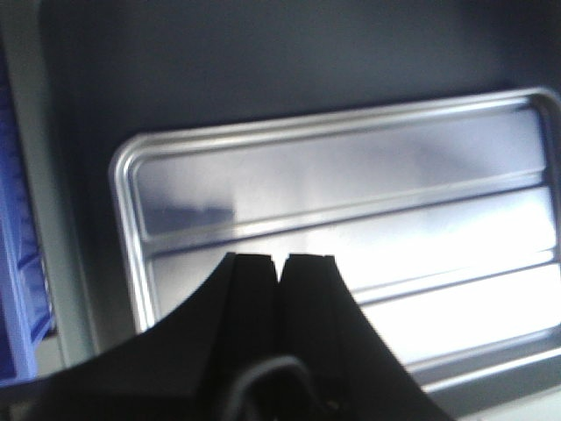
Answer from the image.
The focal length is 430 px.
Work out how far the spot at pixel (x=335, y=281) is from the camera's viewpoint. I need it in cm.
10.2 cm

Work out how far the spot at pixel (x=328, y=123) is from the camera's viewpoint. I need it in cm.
20.3 cm

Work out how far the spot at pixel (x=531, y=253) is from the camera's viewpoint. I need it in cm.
22.7 cm

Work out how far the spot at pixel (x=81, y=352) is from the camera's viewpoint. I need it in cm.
17.5 cm

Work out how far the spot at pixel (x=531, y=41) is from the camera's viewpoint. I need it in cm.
23.1 cm

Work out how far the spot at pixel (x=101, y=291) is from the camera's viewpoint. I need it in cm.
18.7 cm

